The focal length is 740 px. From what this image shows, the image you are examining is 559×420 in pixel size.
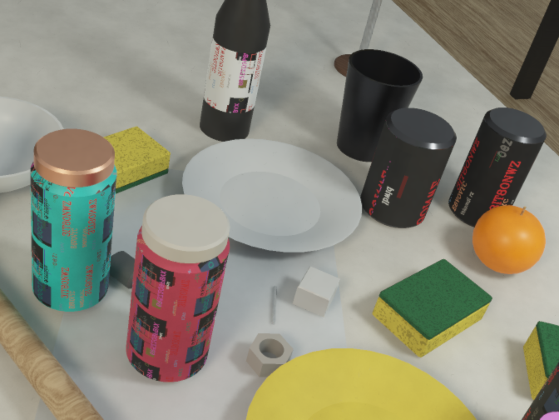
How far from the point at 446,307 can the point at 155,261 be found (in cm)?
29.1

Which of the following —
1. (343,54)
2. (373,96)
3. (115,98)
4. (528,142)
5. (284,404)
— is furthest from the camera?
(343,54)

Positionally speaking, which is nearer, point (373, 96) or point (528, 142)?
point (528, 142)

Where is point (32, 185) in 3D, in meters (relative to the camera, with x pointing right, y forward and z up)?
(-0.183, 0.547, 0.018)

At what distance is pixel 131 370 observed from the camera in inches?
22.96

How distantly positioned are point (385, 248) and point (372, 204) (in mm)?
53

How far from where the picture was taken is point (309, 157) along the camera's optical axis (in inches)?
33.03

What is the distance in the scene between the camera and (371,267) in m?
0.739

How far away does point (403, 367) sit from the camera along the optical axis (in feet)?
2.021

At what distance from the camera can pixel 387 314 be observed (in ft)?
2.192

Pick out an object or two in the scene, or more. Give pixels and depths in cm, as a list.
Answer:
- jar (176,287): 51.1 cm
- block (316,291): 66.1 cm
- sponge (431,307): 66.5 cm

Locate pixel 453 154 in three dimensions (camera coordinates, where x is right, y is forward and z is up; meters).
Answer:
(0.220, 0.942, 0.070)

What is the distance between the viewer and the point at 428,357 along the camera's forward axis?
0.659 metres

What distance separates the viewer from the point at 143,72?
0.950 metres

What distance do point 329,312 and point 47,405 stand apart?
0.863ft

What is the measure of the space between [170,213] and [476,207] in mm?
410

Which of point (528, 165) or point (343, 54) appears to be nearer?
point (528, 165)

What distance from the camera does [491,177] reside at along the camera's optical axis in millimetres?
783
